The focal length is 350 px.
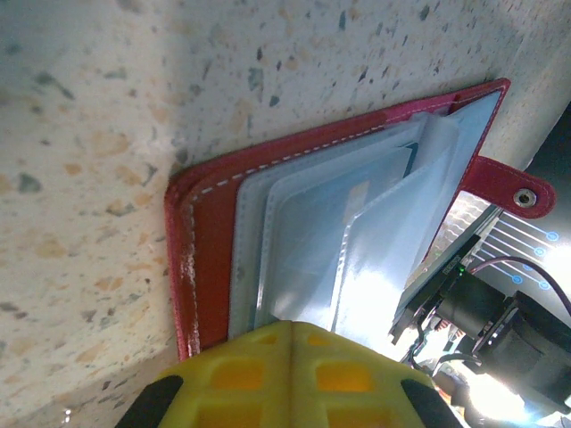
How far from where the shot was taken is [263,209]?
65 millimetres

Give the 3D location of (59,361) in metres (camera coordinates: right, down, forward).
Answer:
(-0.036, 0.023, 0.054)

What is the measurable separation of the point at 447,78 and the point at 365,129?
4.9 cm

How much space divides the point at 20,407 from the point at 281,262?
1.98 inches

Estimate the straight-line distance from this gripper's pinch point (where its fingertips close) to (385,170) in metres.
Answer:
0.053

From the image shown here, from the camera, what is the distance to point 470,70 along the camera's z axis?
0.121 metres

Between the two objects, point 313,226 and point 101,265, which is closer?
point 101,265

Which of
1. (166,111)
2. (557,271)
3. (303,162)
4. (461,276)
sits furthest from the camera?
(557,271)

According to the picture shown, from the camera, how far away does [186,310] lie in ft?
0.211

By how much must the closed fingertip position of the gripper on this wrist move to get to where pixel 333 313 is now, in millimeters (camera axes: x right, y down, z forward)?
(14, -2, 20)

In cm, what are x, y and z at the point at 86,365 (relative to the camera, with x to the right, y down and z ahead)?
(-3.4, 2.6, 5.9)

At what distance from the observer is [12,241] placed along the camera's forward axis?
0.040 meters

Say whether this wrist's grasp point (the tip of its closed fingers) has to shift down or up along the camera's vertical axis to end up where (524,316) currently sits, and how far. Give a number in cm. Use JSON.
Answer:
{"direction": "down", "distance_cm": 6.9}

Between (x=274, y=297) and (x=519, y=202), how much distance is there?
154mm

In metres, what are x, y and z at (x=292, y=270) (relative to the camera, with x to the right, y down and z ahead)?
(0.002, 0.013, 0.081)

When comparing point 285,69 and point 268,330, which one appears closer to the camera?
point 285,69

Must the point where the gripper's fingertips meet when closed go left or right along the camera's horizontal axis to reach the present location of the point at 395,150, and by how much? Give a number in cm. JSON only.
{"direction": "right", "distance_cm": 2.8}

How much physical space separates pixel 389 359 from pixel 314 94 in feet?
0.178

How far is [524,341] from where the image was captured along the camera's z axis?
0.338 m

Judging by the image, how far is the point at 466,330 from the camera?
390 millimetres

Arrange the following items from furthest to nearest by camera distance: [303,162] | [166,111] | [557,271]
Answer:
[557,271] → [303,162] → [166,111]

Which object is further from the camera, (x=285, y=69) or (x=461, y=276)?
(x=461, y=276)

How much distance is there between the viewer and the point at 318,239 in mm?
84

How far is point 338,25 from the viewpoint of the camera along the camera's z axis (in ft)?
0.197

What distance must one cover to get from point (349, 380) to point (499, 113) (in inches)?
7.19

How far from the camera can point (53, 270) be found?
4.5 centimetres
